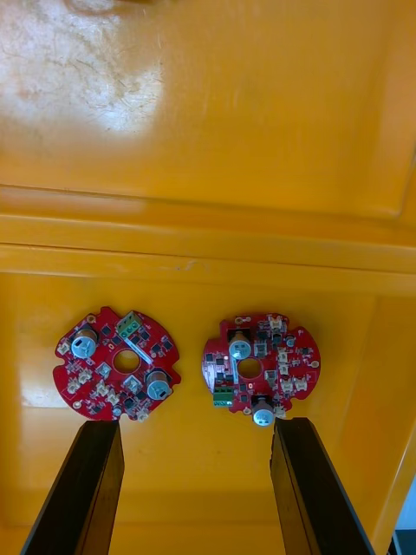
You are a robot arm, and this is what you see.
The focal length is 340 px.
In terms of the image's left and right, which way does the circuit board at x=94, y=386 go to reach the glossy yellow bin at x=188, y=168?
Right.
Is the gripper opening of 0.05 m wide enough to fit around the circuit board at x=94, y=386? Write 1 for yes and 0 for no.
0
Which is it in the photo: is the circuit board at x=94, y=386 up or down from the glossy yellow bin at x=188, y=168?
Down.
